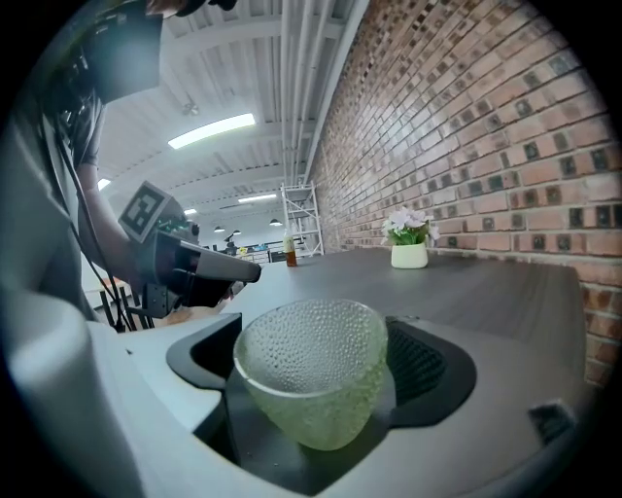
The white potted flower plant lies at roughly forty-two centimetres from the camera.
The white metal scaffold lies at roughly three hundred eleven centimetres from the camera.
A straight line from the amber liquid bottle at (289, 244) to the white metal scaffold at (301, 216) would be two hundred thirty-eight centimetres long.
